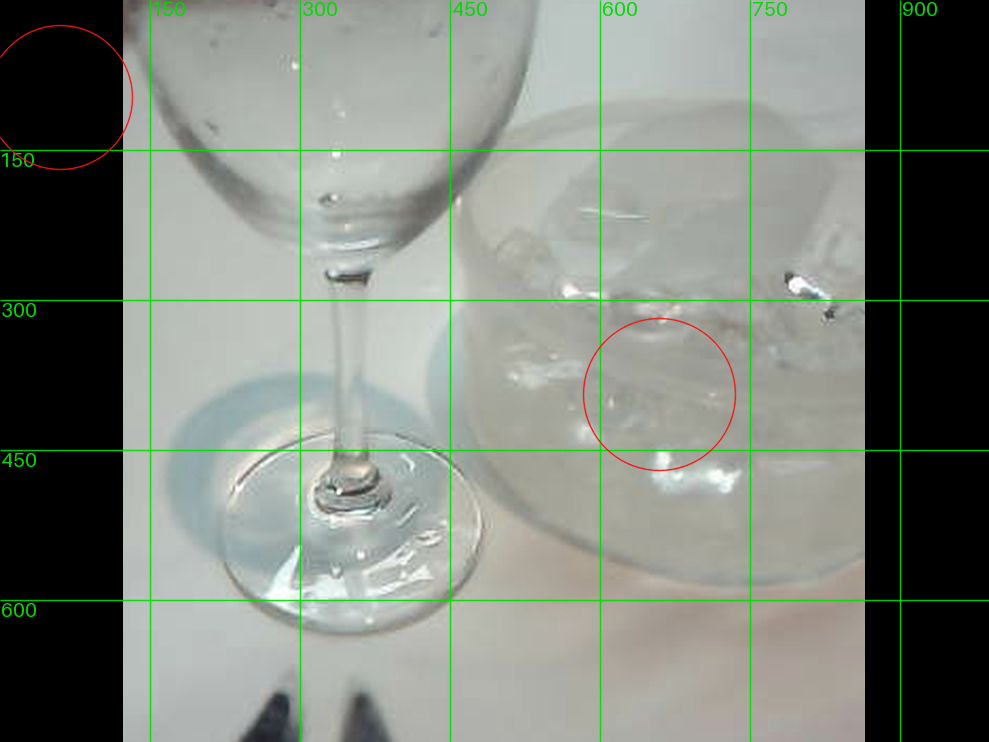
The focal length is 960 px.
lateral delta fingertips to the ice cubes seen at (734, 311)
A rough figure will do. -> 113 mm to the right.
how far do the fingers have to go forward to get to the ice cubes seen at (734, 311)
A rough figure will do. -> ~219 mm.
